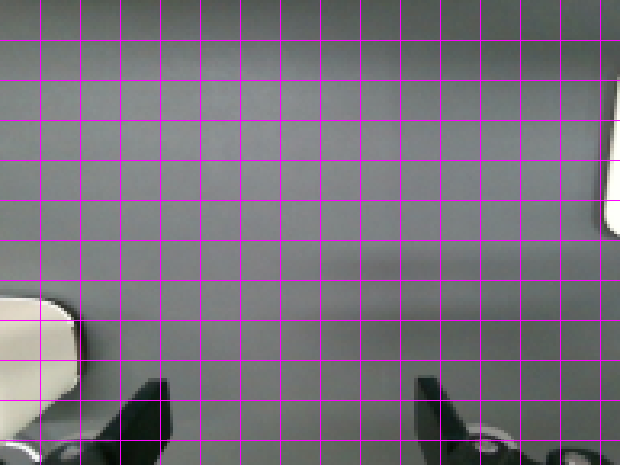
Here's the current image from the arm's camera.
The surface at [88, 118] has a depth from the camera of 51.4 centimetres.
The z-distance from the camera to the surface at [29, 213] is 53.4 centimetres.
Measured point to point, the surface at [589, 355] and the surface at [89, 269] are 66.4 centimetres apart.
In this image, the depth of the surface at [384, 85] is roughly 49.9 centimetres.
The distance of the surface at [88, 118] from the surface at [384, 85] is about 35.7 centimetres.
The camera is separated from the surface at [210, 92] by 50.6 centimetres.
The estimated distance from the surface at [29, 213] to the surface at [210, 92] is 27.4 centimetres.
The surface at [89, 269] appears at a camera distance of 54.2 centimetres.
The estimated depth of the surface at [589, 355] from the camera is 54.1 centimetres.
